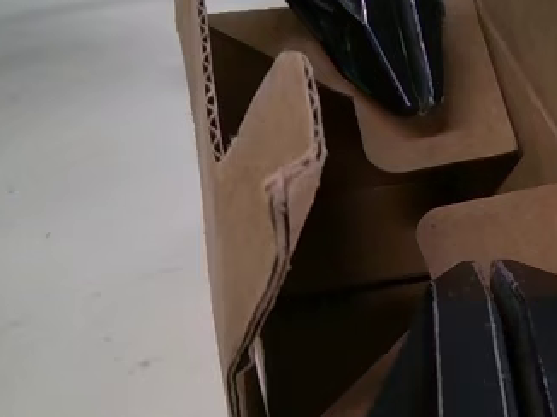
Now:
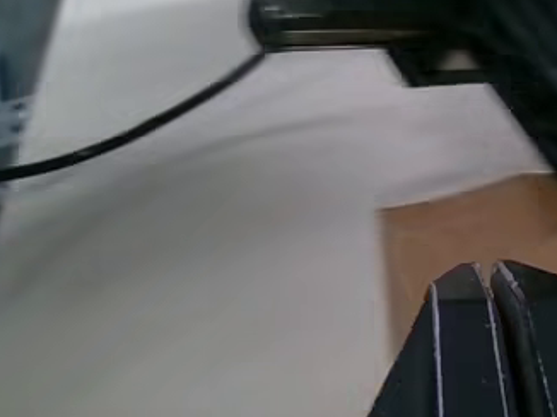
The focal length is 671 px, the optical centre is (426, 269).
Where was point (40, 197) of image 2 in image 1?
out of view
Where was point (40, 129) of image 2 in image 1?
out of view
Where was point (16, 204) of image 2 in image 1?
out of view
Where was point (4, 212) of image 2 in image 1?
out of view
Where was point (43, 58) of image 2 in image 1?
out of view
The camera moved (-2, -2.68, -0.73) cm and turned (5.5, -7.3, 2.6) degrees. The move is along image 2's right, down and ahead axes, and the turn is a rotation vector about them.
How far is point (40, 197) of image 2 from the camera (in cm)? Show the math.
Match in image 1: out of view, so can't triangulate
Depth by eye: about 26.1 cm
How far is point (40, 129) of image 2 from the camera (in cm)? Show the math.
Match in image 1: out of view, so can't triangulate
Depth by eye: about 29.0 cm
